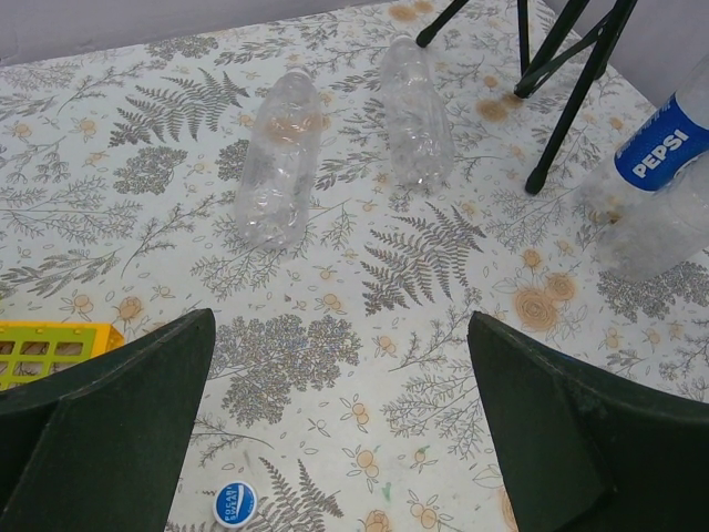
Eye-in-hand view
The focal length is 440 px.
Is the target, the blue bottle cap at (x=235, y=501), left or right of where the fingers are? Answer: left
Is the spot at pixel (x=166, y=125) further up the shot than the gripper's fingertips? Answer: yes
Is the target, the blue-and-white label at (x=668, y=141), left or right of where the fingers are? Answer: right
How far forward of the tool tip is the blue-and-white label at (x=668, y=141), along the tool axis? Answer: 24.4cm
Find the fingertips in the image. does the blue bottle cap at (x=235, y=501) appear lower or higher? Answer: lower
